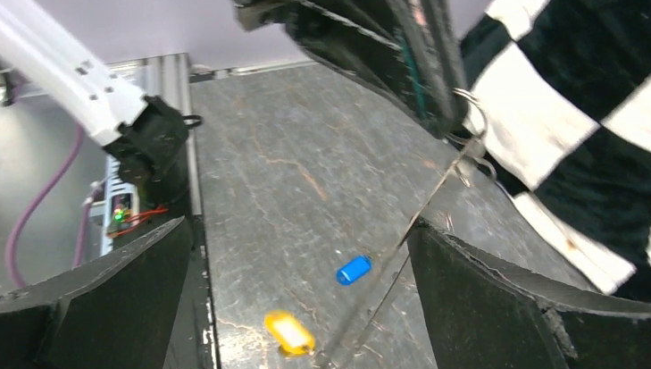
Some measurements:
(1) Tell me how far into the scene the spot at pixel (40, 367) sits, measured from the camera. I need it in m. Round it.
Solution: 0.06 m.
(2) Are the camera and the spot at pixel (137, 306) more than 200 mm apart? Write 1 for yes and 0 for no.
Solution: 0
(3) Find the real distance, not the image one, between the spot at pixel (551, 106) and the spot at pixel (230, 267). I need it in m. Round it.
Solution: 0.43 m.
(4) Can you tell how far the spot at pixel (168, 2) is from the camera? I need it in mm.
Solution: 627 mm.
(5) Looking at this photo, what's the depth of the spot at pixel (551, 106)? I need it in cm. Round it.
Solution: 48 cm.
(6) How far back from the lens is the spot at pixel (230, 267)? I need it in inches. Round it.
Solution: 18 in.
